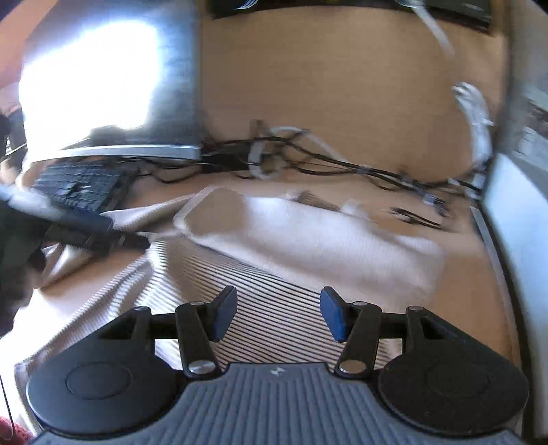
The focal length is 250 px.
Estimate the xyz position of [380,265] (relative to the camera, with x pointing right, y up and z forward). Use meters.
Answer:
(0.090, -0.028, 0.213)

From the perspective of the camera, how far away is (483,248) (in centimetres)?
25.8

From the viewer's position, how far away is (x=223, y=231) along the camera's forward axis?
259 mm

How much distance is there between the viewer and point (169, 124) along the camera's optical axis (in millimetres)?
262

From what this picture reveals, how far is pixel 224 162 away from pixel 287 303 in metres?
0.308

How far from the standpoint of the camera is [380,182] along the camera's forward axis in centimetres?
38.2

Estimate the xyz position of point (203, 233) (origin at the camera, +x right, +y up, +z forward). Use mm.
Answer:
(-76, 0, 252)

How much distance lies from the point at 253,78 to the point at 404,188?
0.315 meters

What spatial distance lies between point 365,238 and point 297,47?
32.1 centimetres

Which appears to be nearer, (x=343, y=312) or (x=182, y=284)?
(x=343, y=312)

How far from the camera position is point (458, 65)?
244 mm

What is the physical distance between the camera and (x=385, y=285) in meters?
0.199

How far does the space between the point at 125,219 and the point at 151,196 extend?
0.121 meters

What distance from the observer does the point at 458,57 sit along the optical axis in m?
0.237

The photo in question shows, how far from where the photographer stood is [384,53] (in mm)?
287

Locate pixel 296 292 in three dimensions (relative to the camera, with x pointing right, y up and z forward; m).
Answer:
(0.015, -0.049, 0.205)

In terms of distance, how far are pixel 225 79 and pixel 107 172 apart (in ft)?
0.882

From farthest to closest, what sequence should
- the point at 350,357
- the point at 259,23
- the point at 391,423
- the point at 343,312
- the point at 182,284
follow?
the point at 259,23
the point at 182,284
the point at 343,312
the point at 350,357
the point at 391,423

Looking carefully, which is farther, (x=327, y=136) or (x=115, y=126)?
(x=327, y=136)

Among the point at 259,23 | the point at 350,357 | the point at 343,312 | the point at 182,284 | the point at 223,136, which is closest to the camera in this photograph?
the point at 350,357

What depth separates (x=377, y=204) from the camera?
0.343 meters

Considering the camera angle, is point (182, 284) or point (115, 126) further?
point (115, 126)

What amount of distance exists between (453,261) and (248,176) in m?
0.333
